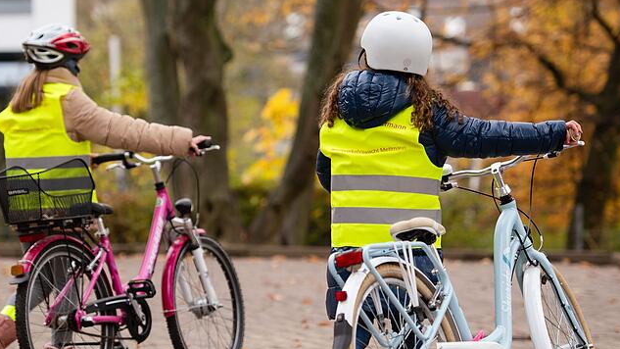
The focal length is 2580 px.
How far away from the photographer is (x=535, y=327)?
1021cm

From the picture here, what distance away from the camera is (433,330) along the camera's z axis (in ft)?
31.0

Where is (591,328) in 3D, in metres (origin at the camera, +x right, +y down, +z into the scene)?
(2.11, 1.16, 19.34)

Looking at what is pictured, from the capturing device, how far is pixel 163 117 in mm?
37236

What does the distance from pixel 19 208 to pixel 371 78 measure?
285 centimetres

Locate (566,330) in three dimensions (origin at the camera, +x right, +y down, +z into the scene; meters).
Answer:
(1.07, 0.65, 10.73)

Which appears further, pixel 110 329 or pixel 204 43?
pixel 204 43

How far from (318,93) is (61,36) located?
843 inches

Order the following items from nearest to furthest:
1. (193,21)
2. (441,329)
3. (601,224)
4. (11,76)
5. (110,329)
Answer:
(441,329) → (110,329) → (193,21) → (601,224) → (11,76)

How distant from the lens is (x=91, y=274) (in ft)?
41.8

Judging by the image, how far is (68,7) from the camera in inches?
2565

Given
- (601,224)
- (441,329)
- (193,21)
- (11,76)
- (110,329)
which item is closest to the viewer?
(441,329)

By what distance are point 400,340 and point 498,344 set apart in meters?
0.60

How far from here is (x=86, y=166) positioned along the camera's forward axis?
1273 centimetres

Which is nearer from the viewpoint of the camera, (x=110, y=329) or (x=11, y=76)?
(x=110, y=329)

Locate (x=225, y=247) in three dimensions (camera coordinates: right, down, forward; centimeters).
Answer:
(-109, 94, 3327)

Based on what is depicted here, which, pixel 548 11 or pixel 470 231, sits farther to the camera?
pixel 548 11

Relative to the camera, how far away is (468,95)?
59.3m

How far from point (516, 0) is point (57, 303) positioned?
3622 cm

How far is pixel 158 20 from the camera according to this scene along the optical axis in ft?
121

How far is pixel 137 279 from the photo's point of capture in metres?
13.2

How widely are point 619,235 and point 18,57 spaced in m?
26.5

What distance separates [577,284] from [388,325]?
16.8 metres
